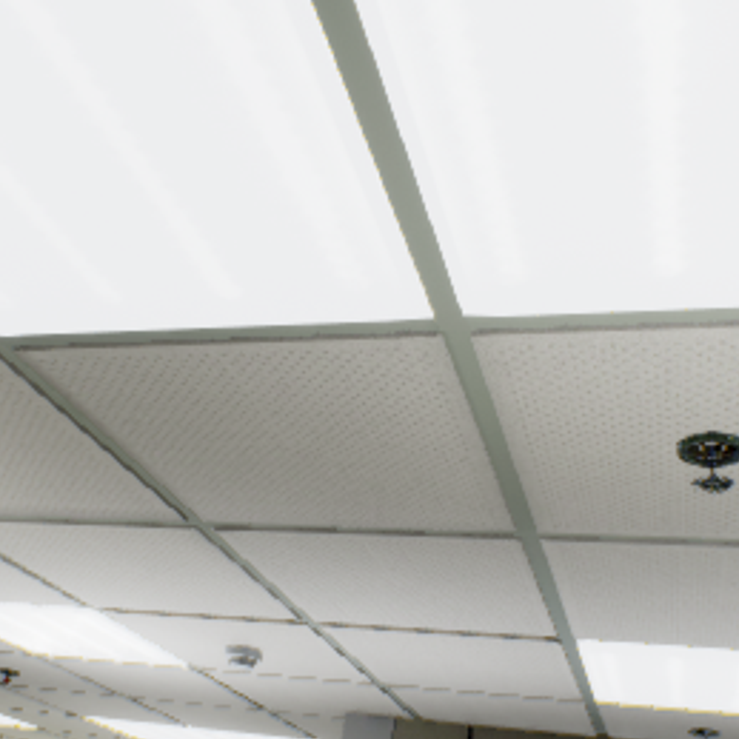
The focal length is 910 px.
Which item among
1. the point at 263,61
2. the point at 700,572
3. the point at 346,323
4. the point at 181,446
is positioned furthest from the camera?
the point at 700,572

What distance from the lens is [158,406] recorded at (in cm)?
211

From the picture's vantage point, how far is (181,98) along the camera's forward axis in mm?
1272

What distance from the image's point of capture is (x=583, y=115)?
1186mm

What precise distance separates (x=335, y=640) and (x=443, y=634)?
22.9 inches

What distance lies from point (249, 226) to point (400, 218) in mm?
249

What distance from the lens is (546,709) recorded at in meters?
4.31

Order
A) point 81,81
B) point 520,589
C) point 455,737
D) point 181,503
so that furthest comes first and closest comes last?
point 455,737
point 520,589
point 181,503
point 81,81

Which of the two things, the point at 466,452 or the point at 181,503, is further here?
the point at 181,503

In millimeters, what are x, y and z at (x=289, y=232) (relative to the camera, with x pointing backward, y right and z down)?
(-1485, -127, -218)

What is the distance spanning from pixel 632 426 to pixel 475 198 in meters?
0.73

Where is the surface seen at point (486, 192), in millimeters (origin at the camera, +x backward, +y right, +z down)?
(-1335, 172, -255)

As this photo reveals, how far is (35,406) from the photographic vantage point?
7.24 feet

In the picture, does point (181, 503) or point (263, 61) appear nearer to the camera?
point (263, 61)

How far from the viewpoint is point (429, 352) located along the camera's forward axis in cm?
173

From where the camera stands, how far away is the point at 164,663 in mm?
4692

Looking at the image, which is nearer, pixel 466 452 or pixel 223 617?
pixel 466 452

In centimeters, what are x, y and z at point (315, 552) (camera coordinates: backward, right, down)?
(-282, -17, 57)

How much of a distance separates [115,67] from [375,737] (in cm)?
450

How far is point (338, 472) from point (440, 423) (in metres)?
0.41

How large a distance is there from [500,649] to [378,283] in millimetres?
2337

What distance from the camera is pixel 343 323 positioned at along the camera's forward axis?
67.5 inches

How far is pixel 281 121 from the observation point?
4.20 ft
